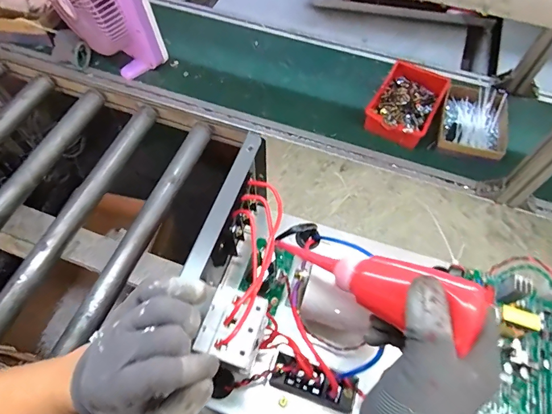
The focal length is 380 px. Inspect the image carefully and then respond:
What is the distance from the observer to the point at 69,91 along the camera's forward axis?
101.8 centimetres

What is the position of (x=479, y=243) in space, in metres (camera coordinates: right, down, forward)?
(0.388, 0.070, 0.717)

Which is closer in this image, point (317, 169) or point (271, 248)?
point (271, 248)

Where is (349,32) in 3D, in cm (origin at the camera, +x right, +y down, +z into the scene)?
(20.8, -49.7, 107.0)

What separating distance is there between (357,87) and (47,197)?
95.5 cm

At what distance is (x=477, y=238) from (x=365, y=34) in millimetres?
651

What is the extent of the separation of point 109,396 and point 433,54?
3.546ft

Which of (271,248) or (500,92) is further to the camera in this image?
(500,92)

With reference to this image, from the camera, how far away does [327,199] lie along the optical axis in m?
0.773

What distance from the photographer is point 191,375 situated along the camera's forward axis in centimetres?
23.9

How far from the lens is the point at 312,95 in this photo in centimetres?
91.8

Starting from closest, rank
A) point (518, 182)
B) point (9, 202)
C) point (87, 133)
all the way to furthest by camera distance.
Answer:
1. point (518, 182)
2. point (9, 202)
3. point (87, 133)

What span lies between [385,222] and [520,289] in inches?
14.85

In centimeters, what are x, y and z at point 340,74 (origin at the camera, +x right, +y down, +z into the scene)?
(16.0, -32.7, 93.0)

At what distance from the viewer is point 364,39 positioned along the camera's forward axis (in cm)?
104.9

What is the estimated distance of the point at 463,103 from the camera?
87.5 centimetres

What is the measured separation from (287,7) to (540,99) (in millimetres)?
729

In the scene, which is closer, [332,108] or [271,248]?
[271,248]

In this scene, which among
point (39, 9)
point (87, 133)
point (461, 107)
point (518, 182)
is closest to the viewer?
point (518, 182)

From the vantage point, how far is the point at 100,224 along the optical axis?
3.873 feet

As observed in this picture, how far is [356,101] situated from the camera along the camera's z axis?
2.932 feet

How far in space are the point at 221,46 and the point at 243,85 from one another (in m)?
0.162

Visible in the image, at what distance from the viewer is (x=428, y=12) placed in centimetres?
104.2
